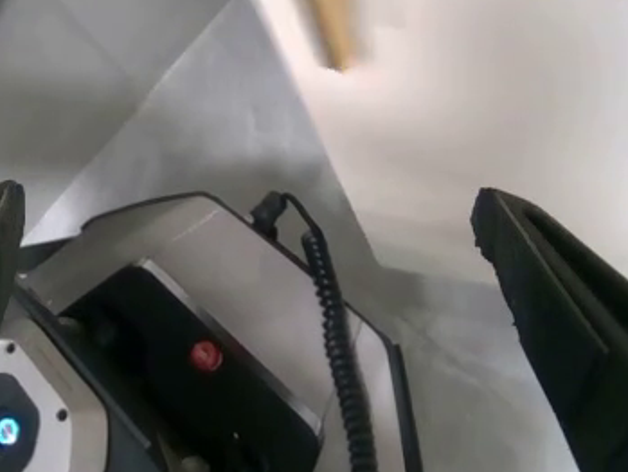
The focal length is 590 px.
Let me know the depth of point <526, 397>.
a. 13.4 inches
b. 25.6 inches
b.
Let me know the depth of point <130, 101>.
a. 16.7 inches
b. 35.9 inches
b.
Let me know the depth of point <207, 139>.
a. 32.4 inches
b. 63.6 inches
a.
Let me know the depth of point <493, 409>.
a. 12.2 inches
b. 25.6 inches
b.
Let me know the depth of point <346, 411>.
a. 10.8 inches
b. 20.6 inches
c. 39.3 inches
b.
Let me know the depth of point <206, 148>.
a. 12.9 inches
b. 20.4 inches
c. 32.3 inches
c.
